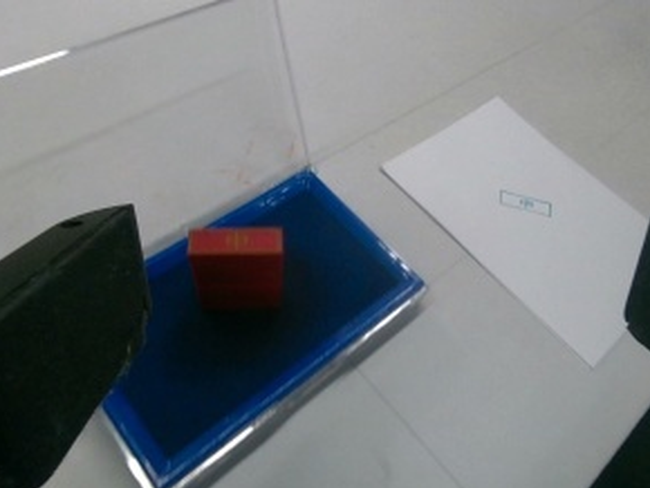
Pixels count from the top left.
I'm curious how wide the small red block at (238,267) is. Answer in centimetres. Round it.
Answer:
3 centimetres
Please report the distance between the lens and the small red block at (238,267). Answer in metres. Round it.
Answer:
0.18 metres
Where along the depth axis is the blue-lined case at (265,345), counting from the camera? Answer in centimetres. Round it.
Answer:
19 centimetres
